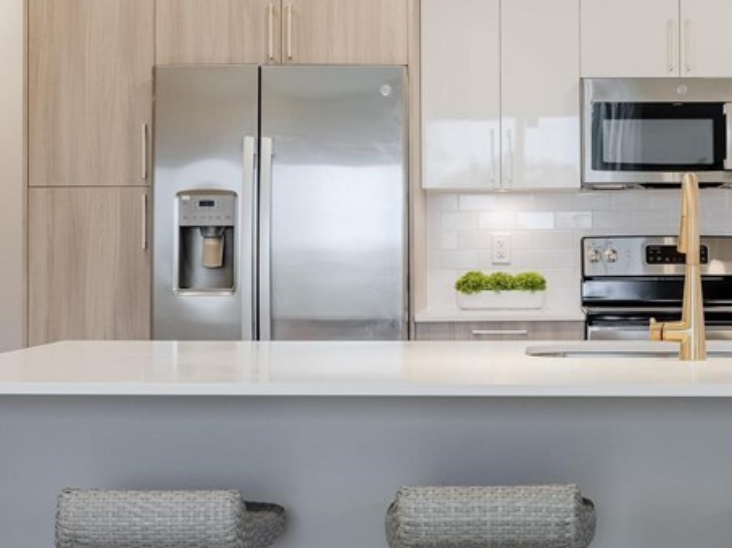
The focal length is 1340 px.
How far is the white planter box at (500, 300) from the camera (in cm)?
510.9
